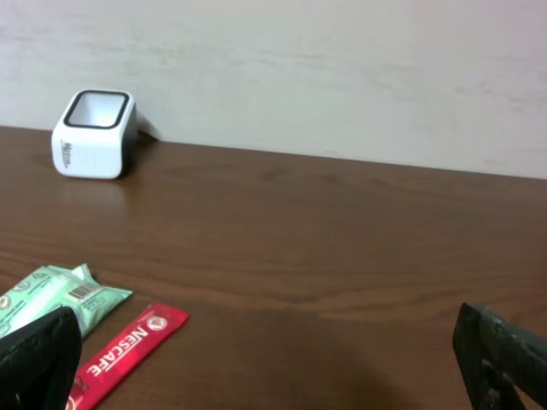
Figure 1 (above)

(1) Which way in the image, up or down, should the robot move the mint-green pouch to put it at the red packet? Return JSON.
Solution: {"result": "down"}
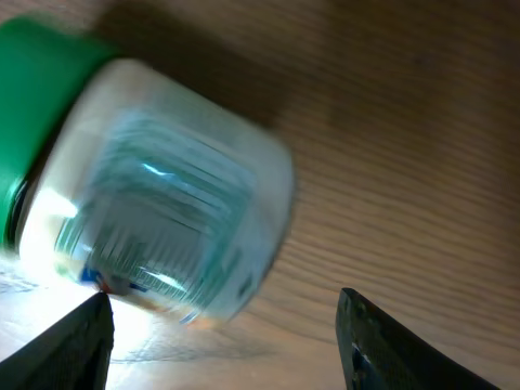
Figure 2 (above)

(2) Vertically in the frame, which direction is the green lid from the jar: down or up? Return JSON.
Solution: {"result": "up"}
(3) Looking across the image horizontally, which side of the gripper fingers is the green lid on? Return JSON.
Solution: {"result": "left"}
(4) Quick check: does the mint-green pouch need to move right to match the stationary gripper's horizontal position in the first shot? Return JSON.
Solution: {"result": true}
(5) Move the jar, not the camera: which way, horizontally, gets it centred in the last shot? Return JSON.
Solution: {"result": "right"}
